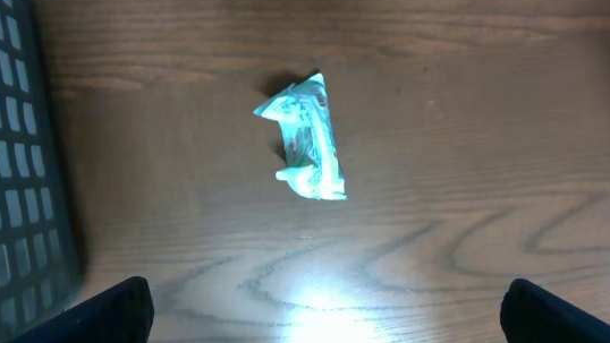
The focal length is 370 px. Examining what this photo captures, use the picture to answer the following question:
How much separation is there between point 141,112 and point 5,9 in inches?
5.07

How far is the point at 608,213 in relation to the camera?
15.49 inches

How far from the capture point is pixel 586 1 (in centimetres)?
39.1

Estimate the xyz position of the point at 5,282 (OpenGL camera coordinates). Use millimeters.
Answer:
(-197, -73, -251)

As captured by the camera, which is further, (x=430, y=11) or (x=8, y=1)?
(x=430, y=11)

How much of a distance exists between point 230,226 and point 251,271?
0.050 m

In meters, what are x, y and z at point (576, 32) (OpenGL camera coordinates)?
(0.303, 0.156, -0.391)

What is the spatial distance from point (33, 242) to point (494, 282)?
1.416 ft

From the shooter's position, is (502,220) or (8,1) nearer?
(8,1)

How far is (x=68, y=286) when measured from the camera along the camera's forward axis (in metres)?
0.342

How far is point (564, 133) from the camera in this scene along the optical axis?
0.391 m

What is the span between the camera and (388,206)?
0.384 m

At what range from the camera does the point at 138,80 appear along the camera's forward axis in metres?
0.373

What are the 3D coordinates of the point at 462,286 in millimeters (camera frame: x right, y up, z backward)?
(169, -125, -387)

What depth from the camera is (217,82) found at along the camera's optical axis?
37.6cm

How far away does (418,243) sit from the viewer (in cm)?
38.5

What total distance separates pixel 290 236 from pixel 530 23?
348 mm

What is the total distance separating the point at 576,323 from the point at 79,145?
0.412m

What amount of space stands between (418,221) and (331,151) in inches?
4.77

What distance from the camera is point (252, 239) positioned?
1.241 ft
